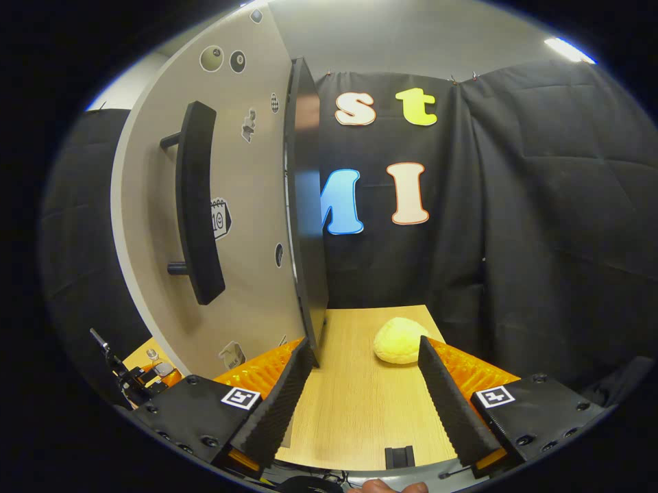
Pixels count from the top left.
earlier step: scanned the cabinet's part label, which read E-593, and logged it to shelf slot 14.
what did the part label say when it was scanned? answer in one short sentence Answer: the part label read E-593.
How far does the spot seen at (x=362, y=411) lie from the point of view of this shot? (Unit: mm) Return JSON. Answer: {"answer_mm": 164}
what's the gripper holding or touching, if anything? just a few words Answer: nothing in its grip
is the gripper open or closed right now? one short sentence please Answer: the gripper is open.
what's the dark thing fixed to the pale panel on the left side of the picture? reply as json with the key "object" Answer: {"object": "black handle"}
